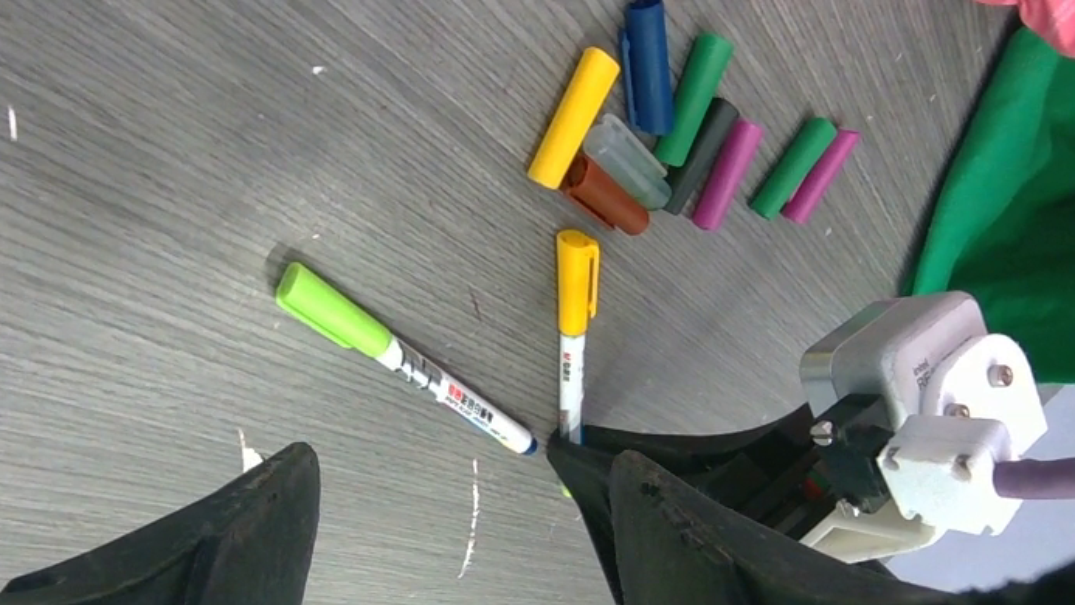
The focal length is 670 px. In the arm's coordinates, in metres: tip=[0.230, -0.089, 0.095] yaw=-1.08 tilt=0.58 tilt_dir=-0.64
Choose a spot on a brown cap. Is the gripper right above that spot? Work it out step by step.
Brown cap: pixel (590, 186)
Spot straight below the gripper: (339, 309)
Gap right in the image ≈ 0.089 m
Gap up in the image ≈ 0.022 m
Image right, in the arm's axes = (cos(yaw), sin(yaw)) = (cos(-1.08), sin(-1.08)) = (0.471, -0.882)
Image up, in the arm's axes = (-sin(yaw), cos(yaw)) = (0.882, 0.471)
Move = gap right · image right + gap up · image up = 0.089 · (0.471, -0.882) + 0.022 · (0.882, 0.471) = (0.061, -0.068) m
Goal = tip + move = (0.230, -0.089) + (0.061, -0.068) = (0.291, -0.157) m
Length of the move = √(0.061² + (-0.068)²) = 0.091 m
Lined up (within 0.02 m)? 0.091 ≥ 0.02, so no
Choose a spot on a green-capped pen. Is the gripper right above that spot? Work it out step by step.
Green-capped pen: pixel (311, 298)
Spot straight below the gripper: (339, 309)
Gap right in the image ≈ -0.008 m
Gap up in the image ≈ 0.006 m
Image right, in the arm's axes = (cos(yaw), sin(yaw)) = (cos(-1.08), sin(-1.08)) = (0.471, -0.882)
Image up, in the arm's axes = (-sin(yaw), cos(yaw)) = (0.882, 0.471)
Move = gap right · image right + gap up · image up = -0.008 · (0.471, -0.882) + 0.006 · (0.882, 0.471) = (0.002, 0.010) m
Goal = tip + move = (0.230, -0.089) + (0.002, 0.010) = (0.232, -0.079) m
Length of the move = √(0.002² + 0.010²) = 0.010 m
Lined up (within 0.02 m)? 0.010 < 0.02, so yes
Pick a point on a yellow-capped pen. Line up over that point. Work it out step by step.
Yellow-capped pen: pixel (576, 244)
Spot straight below the gripper: (339, 309)
Gap right in the image ≈ 0.086 m
Gap up in the image ≈ 0.002 m
Image right, in the arm's axes = (cos(yaw), sin(yaw)) = (cos(-1.08), sin(-1.08)) = (0.471, -0.882)
Image up, in the arm's axes = (-sin(yaw), cos(yaw)) = (0.882, 0.471)
Move = gap right · image right + gap up · image up = 0.086 · (0.471, -0.882) + 0.002 · (0.882, 0.471) = (0.042, -0.075) m
Goal = tip + move = (0.230, -0.089) + (0.042, -0.075) = (0.272, -0.164) m
Length of the move = √(0.042² + (-0.075)²) = 0.086 m
Lined up before the move (within 0.02 m)? 0.086 ≥ 0.02, so no
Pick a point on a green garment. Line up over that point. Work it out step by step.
Green garment: pixel (1027, 244)
Spot straight below the gripper: (339, 309)
Gap right in the image ≈ 0.417 m
Gap up in the image ≈ -0.070 m (measured parallel to the ground, though from here the point appears above the landing spot)
Image right, in the arm's axes = (cos(yaw), sin(yaw)) = (cos(-1.08), sin(-1.08)) = (0.471, -0.882)
Image up, in the arm's axes = (-sin(yaw), cos(yaw)) = (0.882, 0.471)
Move = gap right · image right + gap up · image up = 0.417 · (0.471, -0.882) + (-0.070) · (0.882, 0.471) = (0.135, -0.401) m
Goal = tip + move = (0.230, -0.089) + (0.135, -0.401) = (0.365, -0.490) m
Length of the move = √(0.135² + (-0.401)²) = 0.423 m
Lined up before the move (within 0.02 m)? 0.423 ≥ 0.02, so no
